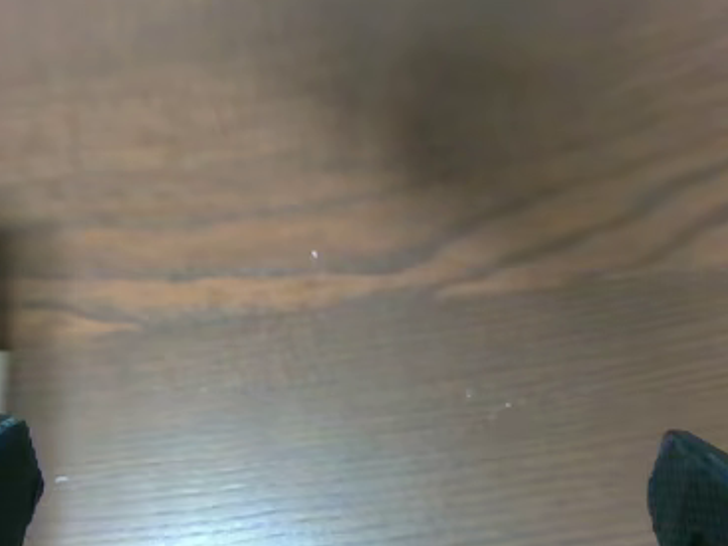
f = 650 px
What is the Euclidean distance between the point at (x=645, y=483) and the point at (x=10, y=398)?
a) 58 cm b) 29 cm
Answer:
b)
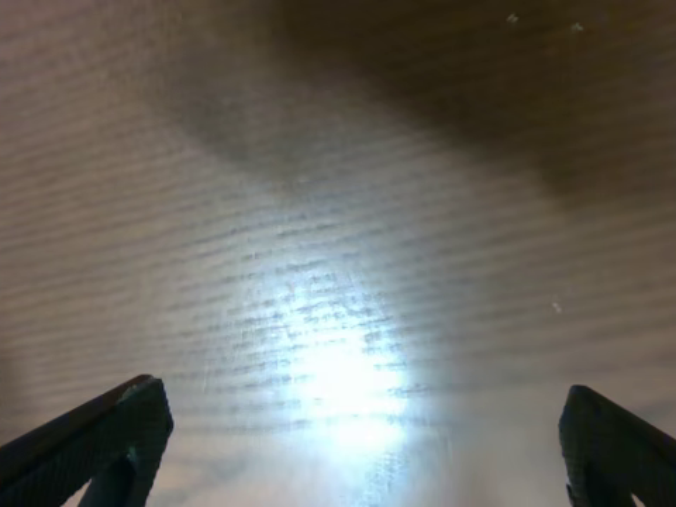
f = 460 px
What is the Euclidean distance between the point at (x=189, y=58) and the point at (x=549, y=307)?
a) 7 cm b) 14 cm c) 3 cm
Answer:
b)
